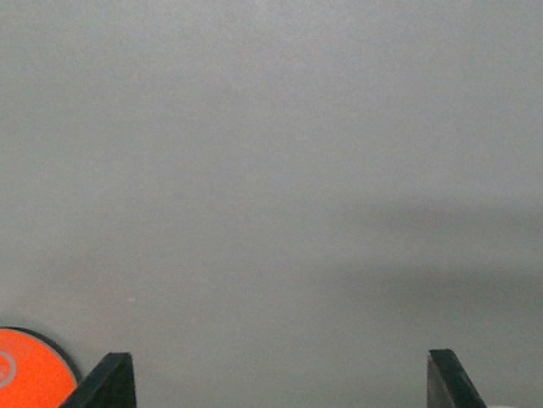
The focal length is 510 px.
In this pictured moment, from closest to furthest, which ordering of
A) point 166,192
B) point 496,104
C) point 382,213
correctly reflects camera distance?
point 496,104
point 382,213
point 166,192

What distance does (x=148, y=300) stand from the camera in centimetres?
63.8

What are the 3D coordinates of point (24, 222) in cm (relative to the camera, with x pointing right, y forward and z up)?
(-30.0, 63.9, -2.2)

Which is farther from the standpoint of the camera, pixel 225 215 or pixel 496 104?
pixel 225 215

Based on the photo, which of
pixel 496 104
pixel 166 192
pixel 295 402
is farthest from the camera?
pixel 295 402

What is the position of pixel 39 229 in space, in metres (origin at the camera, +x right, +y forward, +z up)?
(-0.281, 0.637, -0.030)

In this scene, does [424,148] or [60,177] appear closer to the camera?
[424,148]

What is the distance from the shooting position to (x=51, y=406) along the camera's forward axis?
605 mm

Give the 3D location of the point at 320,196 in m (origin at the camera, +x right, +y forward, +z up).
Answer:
(0.056, 0.567, 0.008)

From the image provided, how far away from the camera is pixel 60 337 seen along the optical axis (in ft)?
2.210

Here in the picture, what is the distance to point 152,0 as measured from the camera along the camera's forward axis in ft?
1.777

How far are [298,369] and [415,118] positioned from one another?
1.102ft

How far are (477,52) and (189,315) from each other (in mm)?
450

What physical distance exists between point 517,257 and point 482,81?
20.2 cm

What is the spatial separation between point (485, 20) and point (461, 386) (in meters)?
0.467

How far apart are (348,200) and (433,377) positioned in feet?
1.390

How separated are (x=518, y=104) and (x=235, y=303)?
393 mm

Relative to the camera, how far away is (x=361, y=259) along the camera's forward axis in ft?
1.896

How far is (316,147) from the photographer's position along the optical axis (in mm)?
553

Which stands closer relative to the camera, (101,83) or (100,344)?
(101,83)

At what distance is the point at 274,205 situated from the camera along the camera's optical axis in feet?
1.898

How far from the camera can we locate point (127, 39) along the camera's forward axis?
0.557m

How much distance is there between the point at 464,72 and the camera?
19.94 inches
